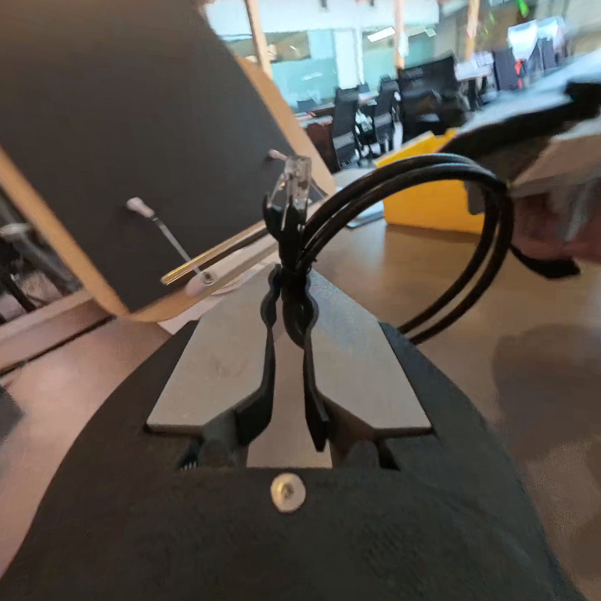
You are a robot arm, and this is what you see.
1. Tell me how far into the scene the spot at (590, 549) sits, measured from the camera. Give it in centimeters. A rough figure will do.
15 cm
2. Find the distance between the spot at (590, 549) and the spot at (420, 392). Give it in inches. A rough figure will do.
6 in
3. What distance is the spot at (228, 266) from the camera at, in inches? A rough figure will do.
10 in
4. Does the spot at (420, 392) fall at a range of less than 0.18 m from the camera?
Yes
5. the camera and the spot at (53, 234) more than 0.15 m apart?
Yes
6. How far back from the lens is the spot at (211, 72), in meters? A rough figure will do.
0.33 m
